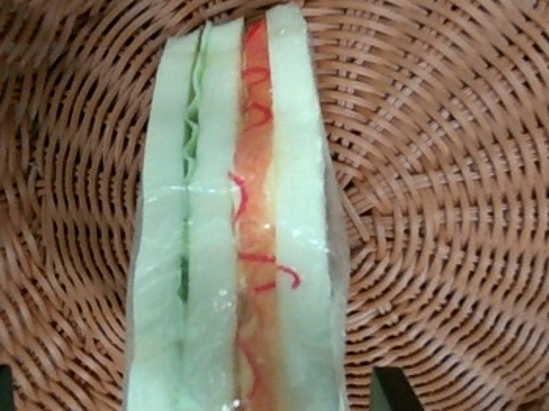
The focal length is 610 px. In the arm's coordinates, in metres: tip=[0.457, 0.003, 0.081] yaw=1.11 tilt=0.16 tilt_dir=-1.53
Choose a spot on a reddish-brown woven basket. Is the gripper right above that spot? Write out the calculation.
Reddish-brown woven basket: at (488, 99)
Going straight down, the gripper lands at: (196, 377)
Offset right in the image ≈ 0.087 m
Offset up in the image ≈ 0.068 m
Image right, in the arm's axes = (cos(yaw), sin(yaw)) = (cos(1.11), sin(1.11)) = (0.445, 0.896)
Image up, in the arm's axes = (-sin(yaw), cos(yaw)) = (-0.896, 0.445)
Move = offset right · image right + offset up · image up = 0.087 · (0.445, 0.896) + 0.068 · (-0.896, 0.445) = (-0.022, 0.108) m
New position = tip + move = (0.457, 0.003) + (-0.022, 0.108) = (0.435, 0.111) m
Distance to move = √((-0.022)² + 0.108²) = 0.110 m
Lined up (within 0.02 m)? 0.110 ≥ 0.02, so no
